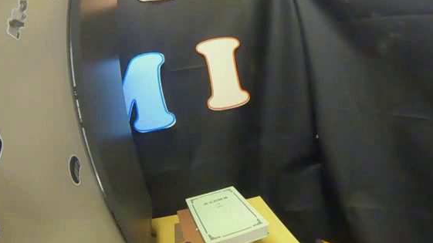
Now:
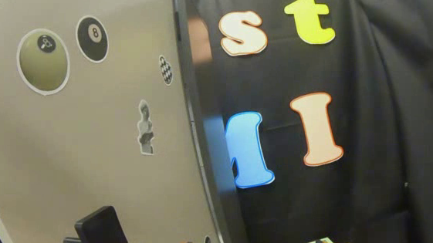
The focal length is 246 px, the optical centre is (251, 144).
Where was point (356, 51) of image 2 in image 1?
[273, 3]
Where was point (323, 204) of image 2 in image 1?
[228, 151]
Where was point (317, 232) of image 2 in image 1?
[222, 181]
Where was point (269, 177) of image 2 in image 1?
[170, 120]
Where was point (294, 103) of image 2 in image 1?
[200, 46]
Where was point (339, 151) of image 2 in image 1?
[245, 96]
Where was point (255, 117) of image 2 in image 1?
[158, 58]
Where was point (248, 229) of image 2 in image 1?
[147, 179]
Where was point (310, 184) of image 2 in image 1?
[214, 130]
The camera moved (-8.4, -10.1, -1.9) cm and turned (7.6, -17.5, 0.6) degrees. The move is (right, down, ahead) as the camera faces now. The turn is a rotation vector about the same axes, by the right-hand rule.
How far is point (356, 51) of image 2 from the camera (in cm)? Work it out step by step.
In image 1: (273, 3)
Lens distortion: too large to triangulate
Estimated depth ≈ 82.2 cm
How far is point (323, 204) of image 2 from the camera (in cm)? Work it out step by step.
In image 1: (228, 151)
Lens distortion: too large to triangulate
Estimated depth ≈ 86.8 cm
